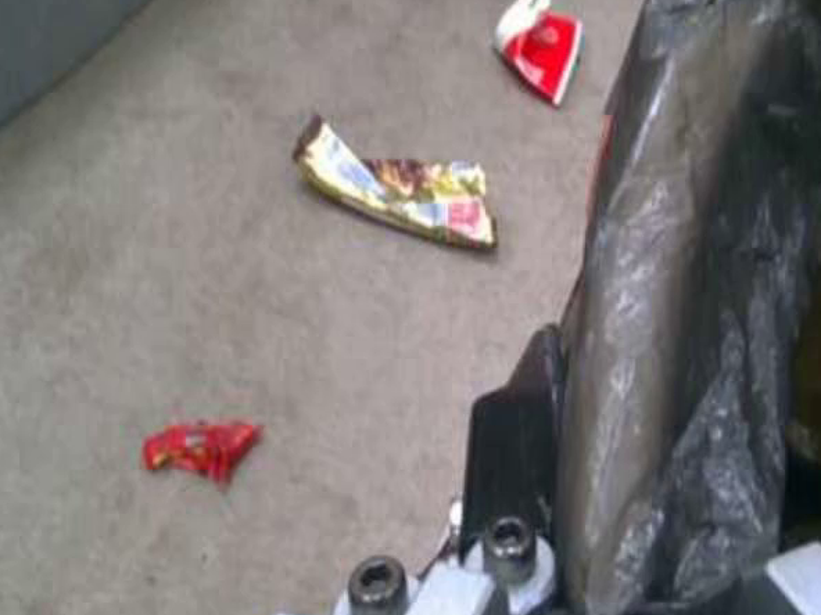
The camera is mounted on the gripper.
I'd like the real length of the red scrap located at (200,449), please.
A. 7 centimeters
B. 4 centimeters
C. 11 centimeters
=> A.
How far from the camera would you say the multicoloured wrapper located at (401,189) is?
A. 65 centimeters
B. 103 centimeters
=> A.
